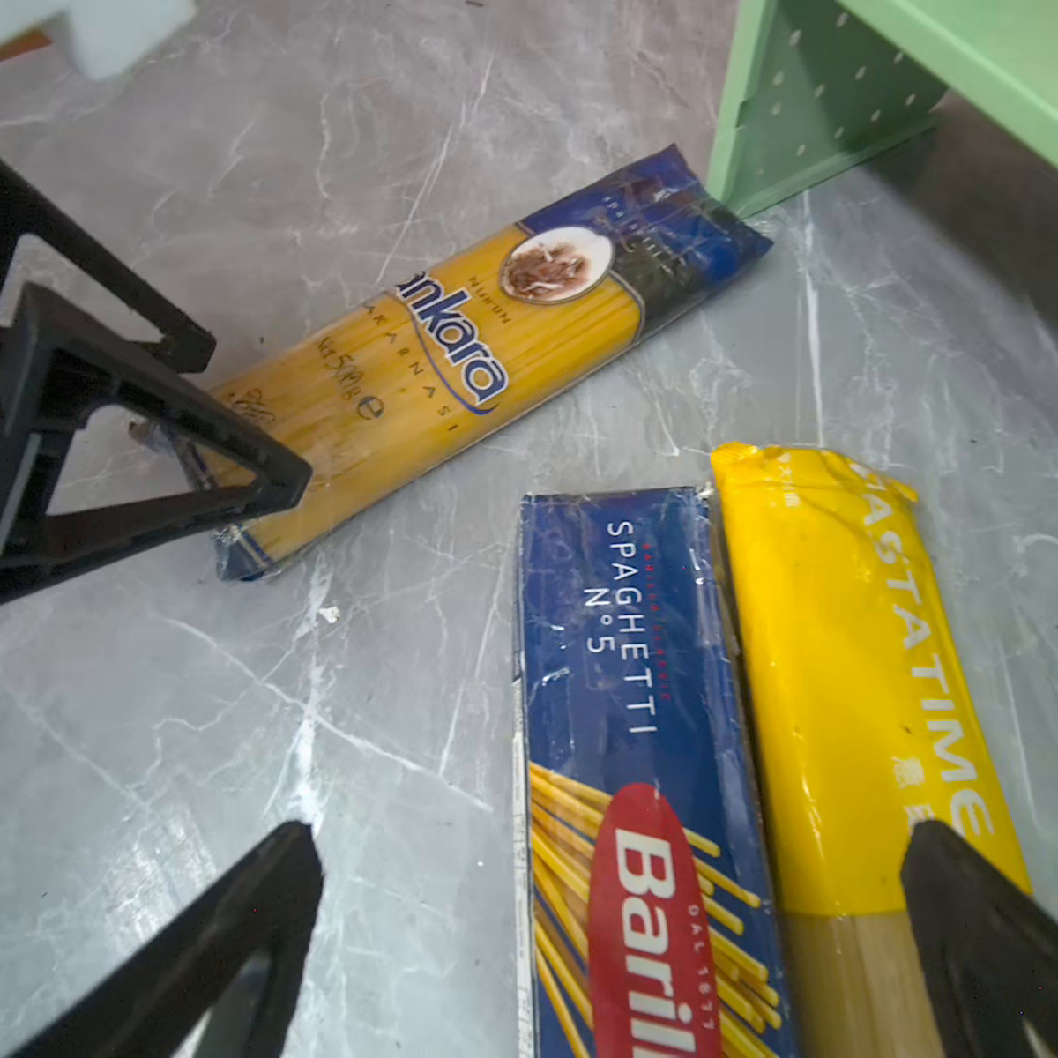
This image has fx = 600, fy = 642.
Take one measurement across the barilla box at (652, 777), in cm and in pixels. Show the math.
True span ≈ 7.1 cm
Opposite edges: (518, 784), (751, 772)
Span in pixels = √((751 − 518)² + (784 − 772)²) = 233 px
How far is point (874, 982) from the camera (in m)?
0.16
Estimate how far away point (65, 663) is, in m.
0.21
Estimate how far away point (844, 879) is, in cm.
17.2
